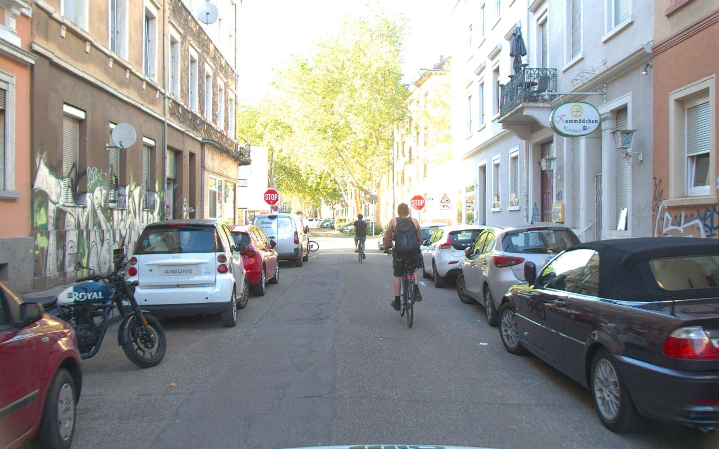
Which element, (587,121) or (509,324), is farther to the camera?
(587,121)

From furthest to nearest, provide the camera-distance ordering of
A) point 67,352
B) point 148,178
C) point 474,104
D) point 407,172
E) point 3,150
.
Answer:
point 407,172, point 474,104, point 148,178, point 3,150, point 67,352

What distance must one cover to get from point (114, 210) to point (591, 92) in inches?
470

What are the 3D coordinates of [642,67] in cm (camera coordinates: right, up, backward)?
(558, 294, -1215)

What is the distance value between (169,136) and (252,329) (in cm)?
1321

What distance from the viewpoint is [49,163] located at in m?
12.0

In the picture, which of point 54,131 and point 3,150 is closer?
point 3,150

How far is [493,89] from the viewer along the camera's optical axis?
80.9 feet

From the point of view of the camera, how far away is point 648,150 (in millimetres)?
11937

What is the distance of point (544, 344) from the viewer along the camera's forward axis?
23.6ft

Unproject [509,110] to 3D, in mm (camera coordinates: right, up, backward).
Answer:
(4395, 3206, -18511)

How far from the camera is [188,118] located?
2234 cm

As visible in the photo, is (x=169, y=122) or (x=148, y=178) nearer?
(x=148, y=178)

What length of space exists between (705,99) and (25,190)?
481 inches

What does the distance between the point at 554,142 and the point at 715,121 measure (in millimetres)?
7592

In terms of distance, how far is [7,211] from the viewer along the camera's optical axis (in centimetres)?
1060

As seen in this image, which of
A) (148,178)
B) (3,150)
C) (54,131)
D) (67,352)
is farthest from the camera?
(148,178)

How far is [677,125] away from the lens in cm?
1088

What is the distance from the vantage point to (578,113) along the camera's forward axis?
13.7 meters

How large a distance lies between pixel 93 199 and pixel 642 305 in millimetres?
12981

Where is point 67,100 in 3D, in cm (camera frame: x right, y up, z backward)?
(-635, 244, -1288)

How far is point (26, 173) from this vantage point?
1123 cm

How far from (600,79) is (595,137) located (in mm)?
1498
